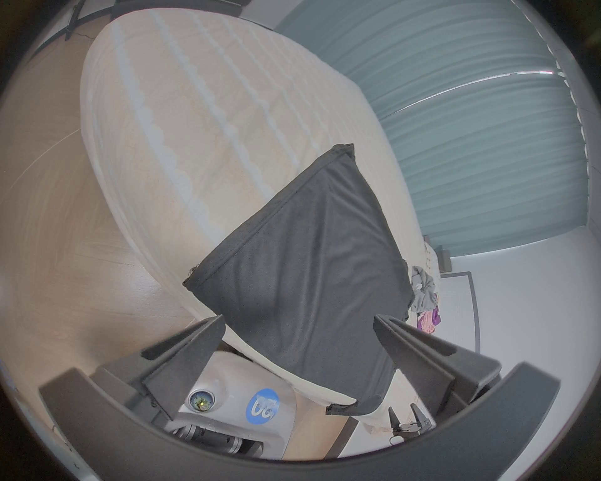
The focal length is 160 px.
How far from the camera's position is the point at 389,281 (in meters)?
0.398

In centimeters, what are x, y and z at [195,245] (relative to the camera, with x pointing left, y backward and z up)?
(9.1, -12.8, -0.4)

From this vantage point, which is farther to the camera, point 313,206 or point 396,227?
point 396,227

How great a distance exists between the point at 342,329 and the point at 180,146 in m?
0.312

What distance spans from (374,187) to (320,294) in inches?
15.35

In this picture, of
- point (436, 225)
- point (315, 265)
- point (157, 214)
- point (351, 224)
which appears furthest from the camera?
point (436, 225)

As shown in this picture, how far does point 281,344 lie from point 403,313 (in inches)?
19.65

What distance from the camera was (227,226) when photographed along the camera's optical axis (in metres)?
0.145

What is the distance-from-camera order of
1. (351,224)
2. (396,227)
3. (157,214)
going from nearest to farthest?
(157,214), (351,224), (396,227)

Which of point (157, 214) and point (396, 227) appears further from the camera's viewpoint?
point (396, 227)

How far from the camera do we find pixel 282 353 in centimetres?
16.1

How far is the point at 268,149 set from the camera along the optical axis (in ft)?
0.623

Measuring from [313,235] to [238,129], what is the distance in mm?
162

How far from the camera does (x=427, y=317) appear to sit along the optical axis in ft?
2.217

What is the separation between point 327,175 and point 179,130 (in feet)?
0.722

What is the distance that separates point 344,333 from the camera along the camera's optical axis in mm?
237

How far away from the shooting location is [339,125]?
0.371 m

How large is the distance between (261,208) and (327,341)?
0.654ft

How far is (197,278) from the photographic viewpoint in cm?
12.1

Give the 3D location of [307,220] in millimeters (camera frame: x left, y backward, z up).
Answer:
(-11, -212, 27)

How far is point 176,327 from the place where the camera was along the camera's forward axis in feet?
1.275

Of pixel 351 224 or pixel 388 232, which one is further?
pixel 388 232

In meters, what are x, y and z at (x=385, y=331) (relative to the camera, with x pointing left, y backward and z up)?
(-0.048, -0.076, -0.050)
